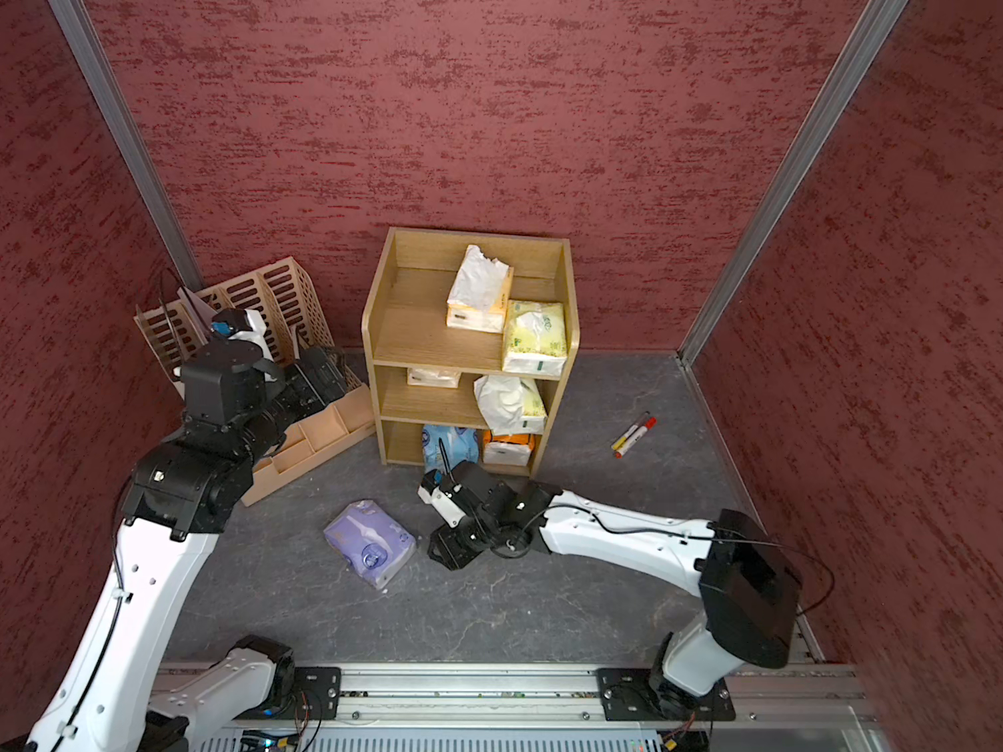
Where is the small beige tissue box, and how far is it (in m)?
(436, 378), 0.907 m
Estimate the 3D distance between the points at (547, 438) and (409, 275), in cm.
40.0
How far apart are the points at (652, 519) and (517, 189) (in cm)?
67.7
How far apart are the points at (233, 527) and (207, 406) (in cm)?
59.8
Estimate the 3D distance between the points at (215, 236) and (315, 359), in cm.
64.2
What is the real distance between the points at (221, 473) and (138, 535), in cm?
7.9
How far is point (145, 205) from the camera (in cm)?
93.1
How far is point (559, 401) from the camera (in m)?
0.803
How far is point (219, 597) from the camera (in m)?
0.853
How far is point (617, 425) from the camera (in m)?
1.097
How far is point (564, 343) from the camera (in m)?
0.733
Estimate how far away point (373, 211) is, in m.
0.969
